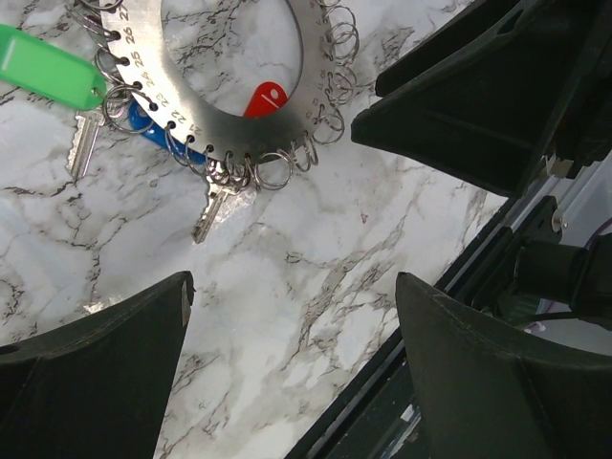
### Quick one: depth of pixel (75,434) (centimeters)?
7.5cm, roughly.

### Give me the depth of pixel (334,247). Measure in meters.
The camera is 0.276m from pixel (334,247).

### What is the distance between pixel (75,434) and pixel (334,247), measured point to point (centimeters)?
Around 21.4cm.

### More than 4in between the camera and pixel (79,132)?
yes

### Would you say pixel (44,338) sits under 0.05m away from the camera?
no

